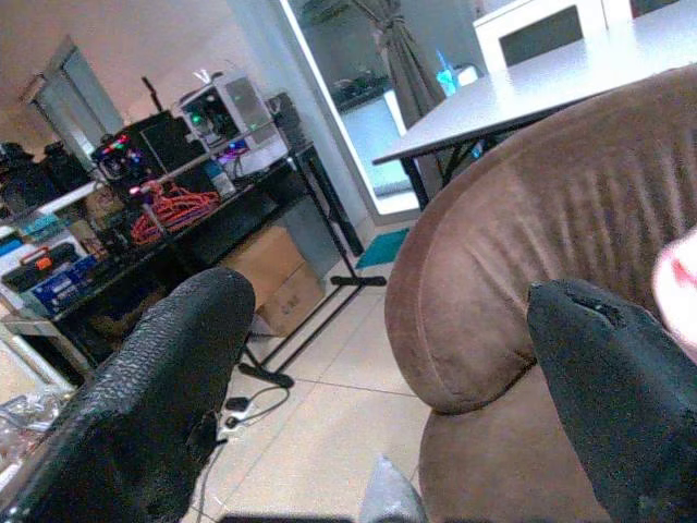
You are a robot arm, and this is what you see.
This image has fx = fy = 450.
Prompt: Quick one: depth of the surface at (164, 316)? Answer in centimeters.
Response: ~7.4 centimeters

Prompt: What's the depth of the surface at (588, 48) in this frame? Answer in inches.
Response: ~45.4 inches

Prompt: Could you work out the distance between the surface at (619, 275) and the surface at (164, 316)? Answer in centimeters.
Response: ~77.5 centimeters

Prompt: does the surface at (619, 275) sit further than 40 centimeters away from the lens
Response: yes

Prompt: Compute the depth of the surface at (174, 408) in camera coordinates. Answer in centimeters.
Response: ~6.7 centimeters

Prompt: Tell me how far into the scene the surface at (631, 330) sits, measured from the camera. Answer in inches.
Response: ~2.8 inches

